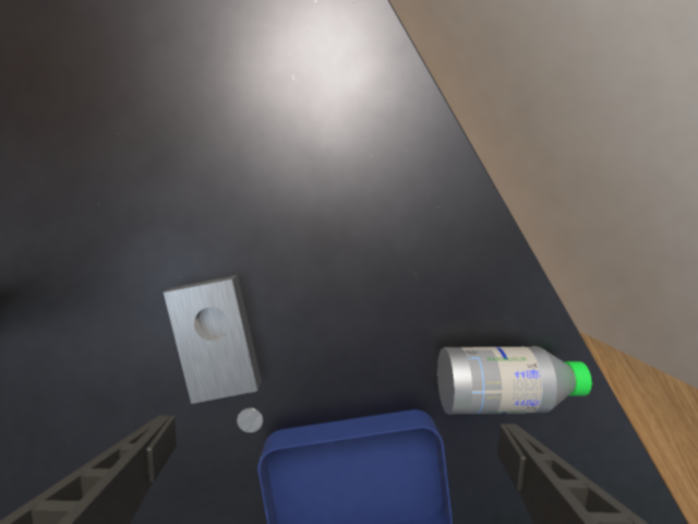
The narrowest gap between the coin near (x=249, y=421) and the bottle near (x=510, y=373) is 17.3 centimeters.
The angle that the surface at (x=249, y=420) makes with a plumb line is 90 deg.
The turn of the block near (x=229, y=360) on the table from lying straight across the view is 79 deg.
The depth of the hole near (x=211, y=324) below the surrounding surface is 1.3 centimeters.
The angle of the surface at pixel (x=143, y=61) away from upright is 90 deg.
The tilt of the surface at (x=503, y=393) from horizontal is 1 deg.
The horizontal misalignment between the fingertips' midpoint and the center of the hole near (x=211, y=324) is 11.5 centimeters.
